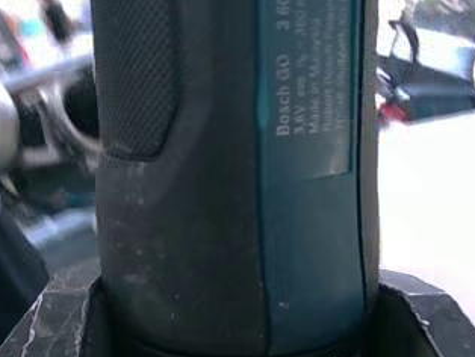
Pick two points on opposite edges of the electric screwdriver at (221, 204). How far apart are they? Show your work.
Actual span ≈ 3.6 cm
Opposite edges: (97, 204), (375, 204)
Span in the image = 375 - 97 = 278 px
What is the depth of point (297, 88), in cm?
6.5
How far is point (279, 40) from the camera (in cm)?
6.3
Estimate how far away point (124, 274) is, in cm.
7.6
